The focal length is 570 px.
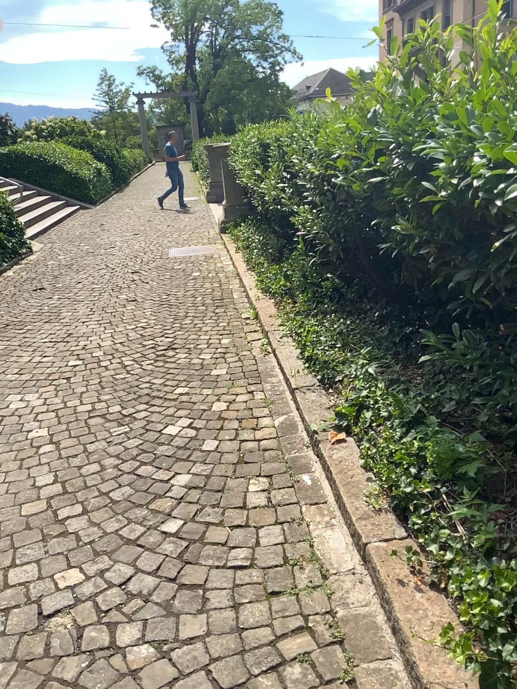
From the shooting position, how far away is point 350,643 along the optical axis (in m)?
1.63

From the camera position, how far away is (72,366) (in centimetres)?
389

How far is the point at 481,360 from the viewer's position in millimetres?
2053

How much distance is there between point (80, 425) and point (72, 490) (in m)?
0.61

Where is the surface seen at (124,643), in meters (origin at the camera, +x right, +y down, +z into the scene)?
(-0.40, 0.91, 1.70)

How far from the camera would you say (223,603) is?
5.99 feet

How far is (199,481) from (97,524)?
46 centimetres

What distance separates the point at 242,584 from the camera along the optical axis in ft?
6.24

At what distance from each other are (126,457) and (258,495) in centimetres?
73

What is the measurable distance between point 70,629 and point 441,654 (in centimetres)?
109

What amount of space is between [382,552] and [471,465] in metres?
0.45

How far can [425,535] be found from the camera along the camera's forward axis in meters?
1.82

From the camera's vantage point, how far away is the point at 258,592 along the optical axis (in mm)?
1858

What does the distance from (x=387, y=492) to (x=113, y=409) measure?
1.70 metres

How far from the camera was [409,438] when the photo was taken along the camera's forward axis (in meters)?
2.25

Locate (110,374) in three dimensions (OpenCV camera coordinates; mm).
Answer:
(-955, 242, 3723)

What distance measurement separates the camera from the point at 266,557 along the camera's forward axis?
2016mm

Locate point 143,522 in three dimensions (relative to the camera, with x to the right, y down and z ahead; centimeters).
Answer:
(-45, 73, 225)
